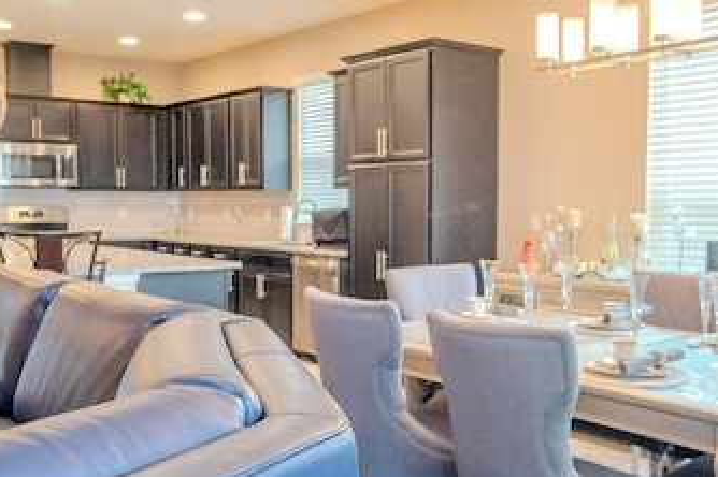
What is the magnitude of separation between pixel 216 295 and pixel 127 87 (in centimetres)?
417

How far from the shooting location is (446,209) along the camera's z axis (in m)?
5.20

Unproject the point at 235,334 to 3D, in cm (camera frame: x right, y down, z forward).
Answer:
(-28, 22, 179)

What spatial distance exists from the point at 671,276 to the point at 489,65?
7.82ft

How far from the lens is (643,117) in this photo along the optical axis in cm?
450

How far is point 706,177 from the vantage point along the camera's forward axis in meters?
4.26

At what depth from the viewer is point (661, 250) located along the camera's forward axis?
4465 mm

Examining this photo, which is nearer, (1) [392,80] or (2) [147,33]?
(1) [392,80]

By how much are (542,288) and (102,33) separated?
4.90 metres

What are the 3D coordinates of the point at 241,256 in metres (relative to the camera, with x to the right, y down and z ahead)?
(-1.01, 0.16, 6.96)

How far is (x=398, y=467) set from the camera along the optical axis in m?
2.47

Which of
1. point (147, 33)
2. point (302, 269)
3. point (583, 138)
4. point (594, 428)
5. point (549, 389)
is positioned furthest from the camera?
point (147, 33)

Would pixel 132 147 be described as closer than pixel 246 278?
No

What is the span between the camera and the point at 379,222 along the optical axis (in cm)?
552

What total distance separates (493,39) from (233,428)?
471 centimetres

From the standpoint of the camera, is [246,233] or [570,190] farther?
[246,233]

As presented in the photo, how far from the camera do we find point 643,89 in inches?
177

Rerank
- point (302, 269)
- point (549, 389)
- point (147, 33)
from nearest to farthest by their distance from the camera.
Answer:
point (549, 389) < point (302, 269) < point (147, 33)

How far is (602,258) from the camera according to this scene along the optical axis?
459 centimetres

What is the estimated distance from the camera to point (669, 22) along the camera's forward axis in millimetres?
2658

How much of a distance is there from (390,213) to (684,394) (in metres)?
3.49

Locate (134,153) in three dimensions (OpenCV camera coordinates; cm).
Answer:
(-234, -88, 844)

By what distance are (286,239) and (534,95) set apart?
2.84m
